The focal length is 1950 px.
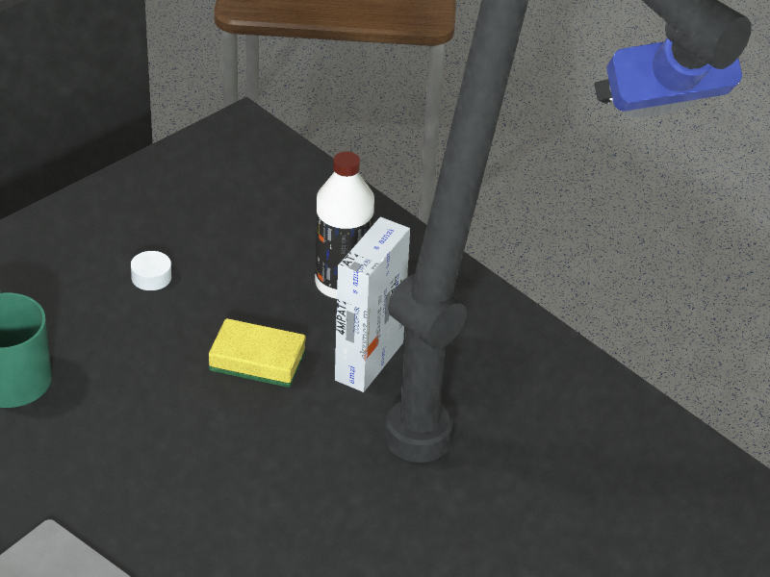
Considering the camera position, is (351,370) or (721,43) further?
(351,370)

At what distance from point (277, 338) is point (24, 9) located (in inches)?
25.72

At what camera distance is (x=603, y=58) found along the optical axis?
168.55 inches

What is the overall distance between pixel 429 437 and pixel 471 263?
334 mm

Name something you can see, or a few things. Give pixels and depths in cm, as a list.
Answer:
- cylinder (151, 270): 232.0 cm
- box (369, 302): 212.2 cm

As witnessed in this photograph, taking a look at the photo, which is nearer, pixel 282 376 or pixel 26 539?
pixel 26 539

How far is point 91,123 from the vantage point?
2.785 m

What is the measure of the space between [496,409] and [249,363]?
282 millimetres

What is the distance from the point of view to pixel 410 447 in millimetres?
2116

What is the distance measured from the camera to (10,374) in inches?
84.26

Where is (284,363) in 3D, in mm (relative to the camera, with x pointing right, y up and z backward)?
(-113, -84, -2203)

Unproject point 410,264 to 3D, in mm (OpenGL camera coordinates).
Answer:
(31, 29, -2377)

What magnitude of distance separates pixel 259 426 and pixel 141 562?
22.8cm

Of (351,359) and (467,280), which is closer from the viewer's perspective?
(351,359)

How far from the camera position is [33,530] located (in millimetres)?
2028

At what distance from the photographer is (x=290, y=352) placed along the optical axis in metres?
2.216

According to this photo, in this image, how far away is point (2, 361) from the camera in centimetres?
212.5

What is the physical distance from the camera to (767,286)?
3742mm
